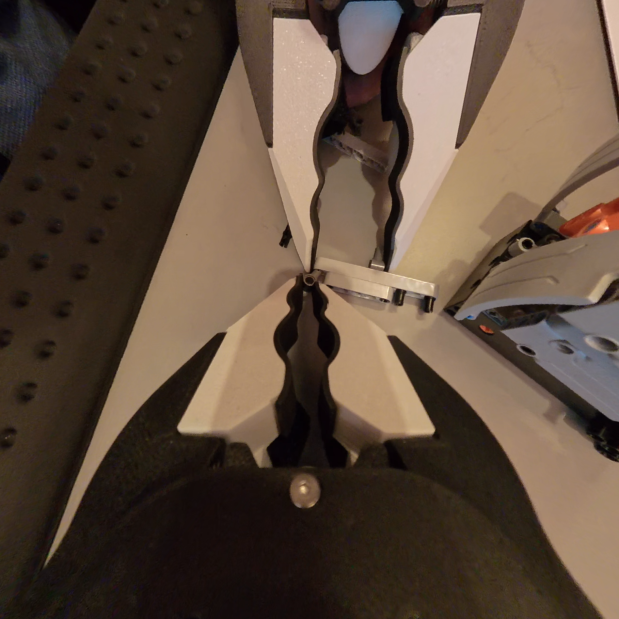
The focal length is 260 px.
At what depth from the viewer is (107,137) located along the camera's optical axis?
160mm

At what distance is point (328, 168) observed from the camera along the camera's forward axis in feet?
0.569

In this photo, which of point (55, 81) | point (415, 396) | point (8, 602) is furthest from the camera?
point (55, 81)

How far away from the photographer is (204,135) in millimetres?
182

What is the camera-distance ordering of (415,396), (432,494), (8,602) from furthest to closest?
(8,602)
(415,396)
(432,494)

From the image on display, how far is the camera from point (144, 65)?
0.560 ft

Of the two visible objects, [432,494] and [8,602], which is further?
[8,602]

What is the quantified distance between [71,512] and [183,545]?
0.151 meters

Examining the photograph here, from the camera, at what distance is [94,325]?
14.0 cm

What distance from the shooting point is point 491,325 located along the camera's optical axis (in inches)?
5.07

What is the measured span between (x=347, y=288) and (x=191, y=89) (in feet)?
0.550

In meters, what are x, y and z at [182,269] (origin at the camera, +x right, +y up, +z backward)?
(-0.078, 0.025, -0.162)

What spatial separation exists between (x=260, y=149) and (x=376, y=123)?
82 millimetres

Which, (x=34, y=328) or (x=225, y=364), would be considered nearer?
(x=225, y=364)

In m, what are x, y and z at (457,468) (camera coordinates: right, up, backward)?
(0.032, -0.034, -0.057)

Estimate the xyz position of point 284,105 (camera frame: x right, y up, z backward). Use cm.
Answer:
(-1.0, 8.4, -10.8)

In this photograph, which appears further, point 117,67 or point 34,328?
point 117,67

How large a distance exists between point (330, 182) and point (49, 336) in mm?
181

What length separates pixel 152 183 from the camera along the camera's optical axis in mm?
158

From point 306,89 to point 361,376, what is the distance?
0.367 ft

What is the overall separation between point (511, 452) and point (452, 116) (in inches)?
6.27

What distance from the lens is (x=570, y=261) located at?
0.073 meters

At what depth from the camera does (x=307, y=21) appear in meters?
0.095
